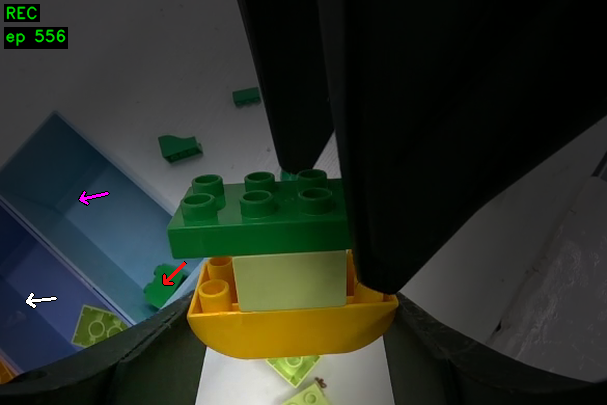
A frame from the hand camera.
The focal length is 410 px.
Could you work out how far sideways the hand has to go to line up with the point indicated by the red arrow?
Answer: From here, 4.1 inches to the left.
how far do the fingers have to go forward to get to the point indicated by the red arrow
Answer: Looks like 3.8 inches.
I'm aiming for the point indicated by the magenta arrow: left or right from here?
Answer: Going by the photo, left.
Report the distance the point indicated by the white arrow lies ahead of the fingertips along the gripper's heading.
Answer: Close to 4.2 inches.
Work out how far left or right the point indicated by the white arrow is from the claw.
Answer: That's 9.3 inches to the left.
